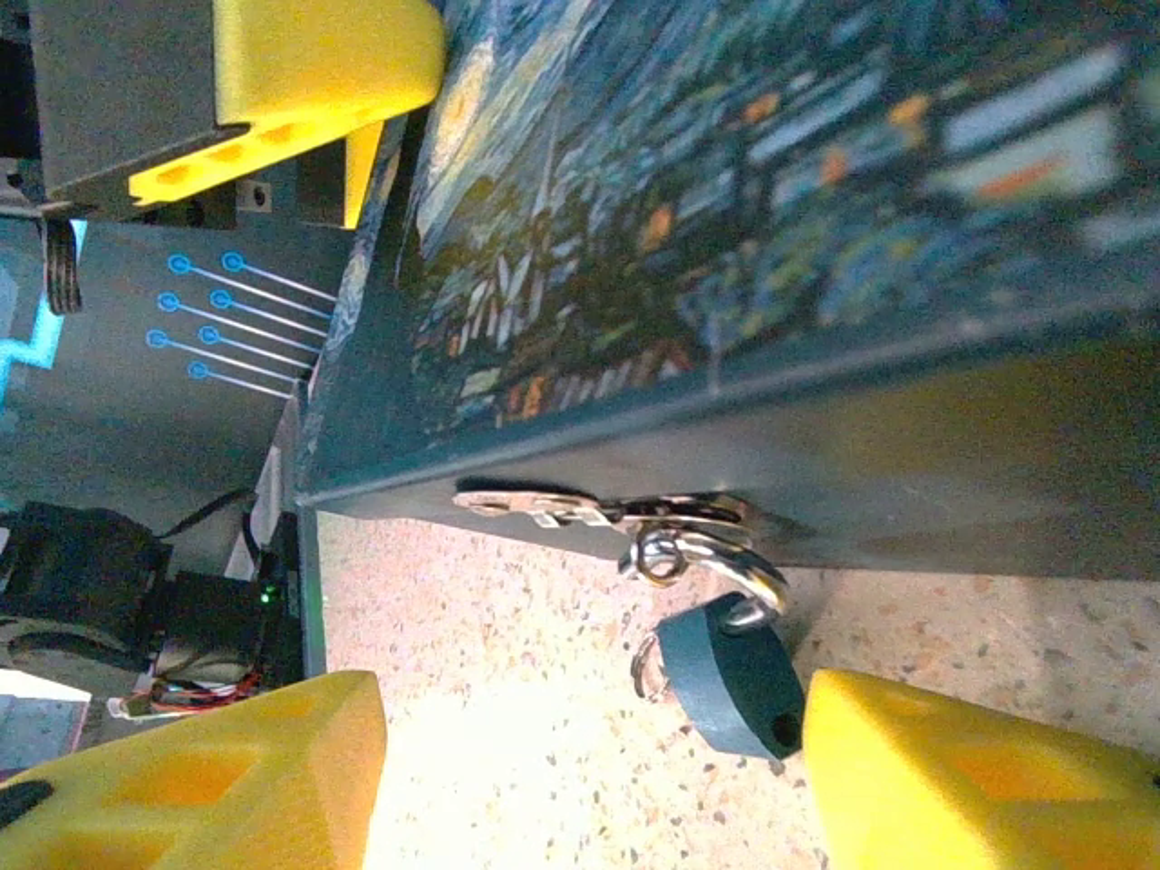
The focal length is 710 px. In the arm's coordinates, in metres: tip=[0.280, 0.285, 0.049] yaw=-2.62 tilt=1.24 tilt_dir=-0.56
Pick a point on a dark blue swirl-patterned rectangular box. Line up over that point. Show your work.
Dark blue swirl-patterned rectangular box: pixel (763, 200)
Where the gripper would land: (730, 723)
Gap right in the picture ≈ 0.063 m
Gap up in the picture ≈ 0.015 m
Picture right, in the arm's axes = (cos(yaw), sin(yaw)) = (cos(-2.62), sin(-2.62)) = (-0.867, -0.498)
Picture up, in the arm's axes = (-sin(yaw), cos(yaw)) = (0.498, -0.867)
Move = gap right · picture right + gap up · picture up = 0.063 · (-0.867, -0.498) + 0.015 · (0.498, -0.867) = (-0.047, -0.044) m
New position = tip + move = (0.280, 0.285) + (-0.047, -0.044) = (0.233, 0.241) m
Length of the move = √((-0.047)² + (-0.044)²) = 0.064 m
Lined up before moving (within 0.02 m)? 0.064 ≥ 0.02, so no
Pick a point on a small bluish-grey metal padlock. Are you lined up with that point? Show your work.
Small bluish-grey metal padlock: pixel (729, 684)
Where the gripper would land: (730, 723)
Gap right in the picture ≈ 0.002 m
Gap up in the picture ≈ 0.005 m
Picture right, in the arm's axes = (cos(yaw), sin(yaw)) = (cos(-2.62), sin(-2.62)) = (-0.867, -0.498)
Picture up, in the arm's axes = (-sin(yaw), cos(yaw)) = (0.498, -0.867)
Move = gap right · picture right + gap up · picture up = 0.002 · (-0.867, -0.498) + 0.005 · (0.498, -0.867) = (0.001, -0.005) m
New position = tip + move = (0.280, 0.285) + (0.001, -0.005) = (0.281, 0.280) m
Length of the move = √(0.001² + (-0.005)²) = 0.005 m
Lined up (within 0.02 m)? 0.005 < 0.02, so yes
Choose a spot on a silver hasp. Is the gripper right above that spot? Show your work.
Silver hasp: pixel (580, 508)
Where the gripper would land: (730, 723)
Gap right in the picture ≈ 0.022 m, after correcting for the viewing angle (in raw pixels, the point is left of the landing spot)
Gap up in the picture ≈ 0.015 m
Picture right, in the arm's axes = (cos(yaw), sin(yaw)) = (cos(-2.62), sin(-2.62)) = (-0.867, -0.498)
Picture up, in the arm's axes = (-sin(yaw), cos(yaw)) = (0.498, -0.867)
Move = gap right · picture right + gap up · picture up = 0.022 · (-0.867, -0.498) + 0.015 · (0.498, -0.867) = (-0.012, -0.024) m
New position = tip + move = (0.280, 0.285) + (-0.012, -0.024) = (0.268, 0.261) m
Length of the move = √((-0.012)² + (-0.024)²) = 0.027 m
Lined up (within 0.02 m)? 0.027 ≥ 0.02, so no
